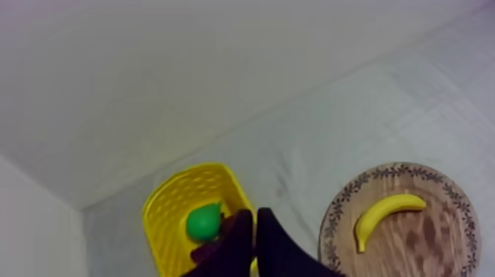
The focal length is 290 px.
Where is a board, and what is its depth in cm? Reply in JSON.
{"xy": [434, 239], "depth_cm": 42.2}
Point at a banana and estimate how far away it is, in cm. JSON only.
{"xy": [378, 211], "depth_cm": 47.6}
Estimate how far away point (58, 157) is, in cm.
54.9
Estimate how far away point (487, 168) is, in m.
0.451
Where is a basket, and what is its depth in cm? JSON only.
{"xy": [170, 211], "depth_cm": 54.0}
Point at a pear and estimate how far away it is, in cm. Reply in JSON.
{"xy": [203, 222], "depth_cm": 53.8}
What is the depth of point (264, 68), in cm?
60.1
